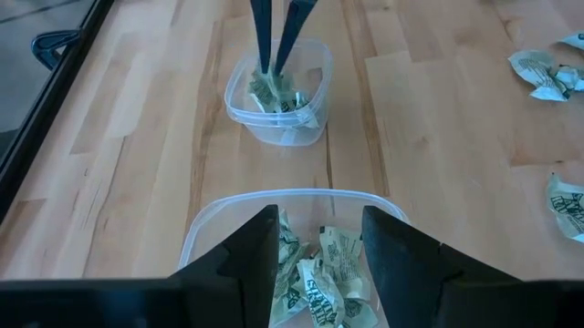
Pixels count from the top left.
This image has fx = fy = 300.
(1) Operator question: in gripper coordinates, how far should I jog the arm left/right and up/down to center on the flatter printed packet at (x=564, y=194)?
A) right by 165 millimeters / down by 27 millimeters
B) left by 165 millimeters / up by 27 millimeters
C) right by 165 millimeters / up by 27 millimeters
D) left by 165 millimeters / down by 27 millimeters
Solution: A) right by 165 millimeters / down by 27 millimeters
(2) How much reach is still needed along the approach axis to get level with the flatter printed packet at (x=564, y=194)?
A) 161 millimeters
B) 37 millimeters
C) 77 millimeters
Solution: C) 77 millimeters
